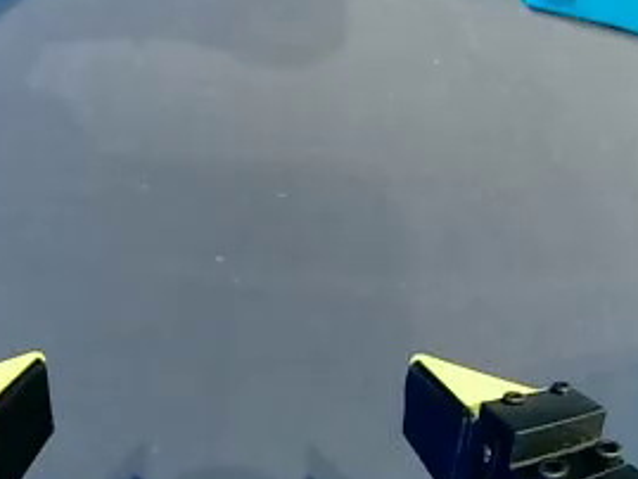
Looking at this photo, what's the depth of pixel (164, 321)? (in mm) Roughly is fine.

281 mm.

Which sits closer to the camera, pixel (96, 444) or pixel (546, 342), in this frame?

Pixel (96, 444).

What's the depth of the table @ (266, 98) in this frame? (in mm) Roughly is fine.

378 mm.

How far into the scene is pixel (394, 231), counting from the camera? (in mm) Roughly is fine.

334 mm.

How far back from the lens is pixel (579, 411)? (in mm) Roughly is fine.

82 mm.

